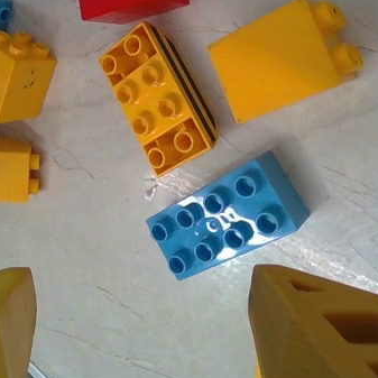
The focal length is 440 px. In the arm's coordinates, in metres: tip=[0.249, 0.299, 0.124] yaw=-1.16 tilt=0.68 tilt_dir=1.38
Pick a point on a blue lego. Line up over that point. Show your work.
Blue lego: pixel (229, 213)
Going straight down, the gripper lands at: (274, 194)
Gap right in the picture ≈ -0.019 m
Gap up in the picture ≈ -0.010 m
Picture right, in the arm's axes = (cos(yaw), sin(yaw)) = (cos(-1.16), sin(-1.16)) = (0.399, -0.917)
Picture up, in the arm's axes = (-sin(yaw), cos(yaw)) = (0.917, 0.399)
Move = gap right * picture right + gap up * picture up = -0.019 * (0.399, -0.917) + (-0.010) * (0.917, 0.399) = (-0.017, 0.013) m
Target = tip + move = (0.249, 0.299) + (-0.017, 0.013) = (0.232, 0.312) m
Length of the move = sqrt((-0.017)^2 + 0.013^2) = 0.021 m
Lined up before moving (within 0.02 m)? 0.021 >= 0.02, so no
